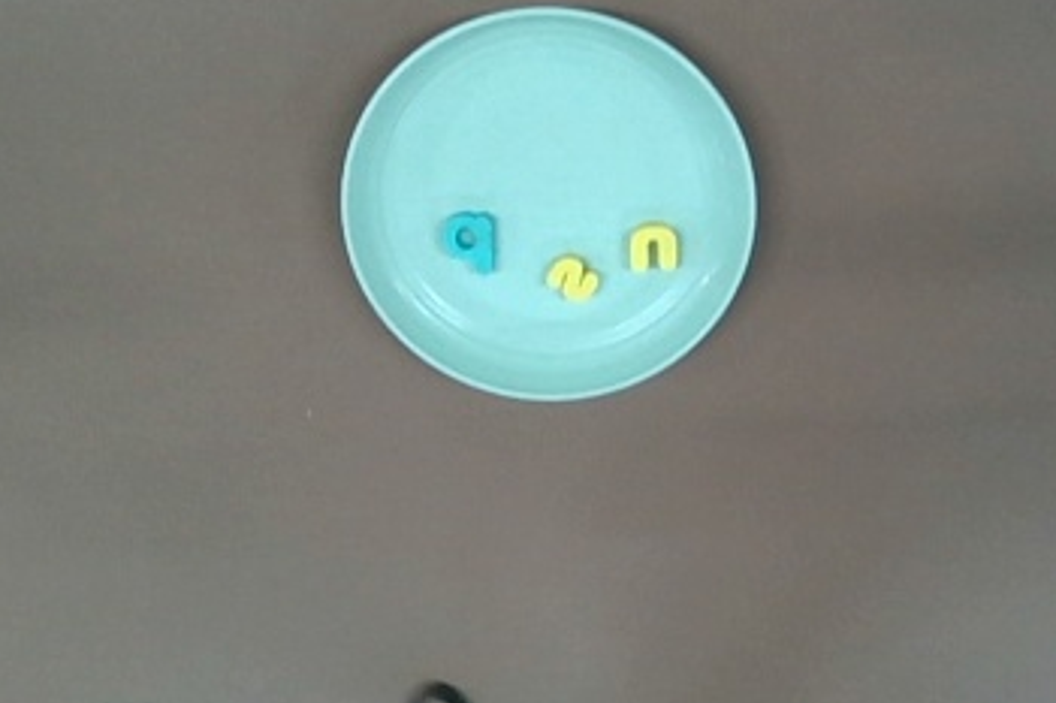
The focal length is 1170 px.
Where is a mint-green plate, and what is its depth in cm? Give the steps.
Pixel: (556, 122)
Opposite edges: (342, 205), (755, 205)
Size in the image = 755 - 342 = 413 px
Real size ≈ 19.7 cm
Depth = focal length · real size / size in the image = 1170 · 19.7 / 413 = 55.8 cm
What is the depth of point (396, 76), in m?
0.527
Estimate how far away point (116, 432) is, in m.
0.643
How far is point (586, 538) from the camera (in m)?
0.665
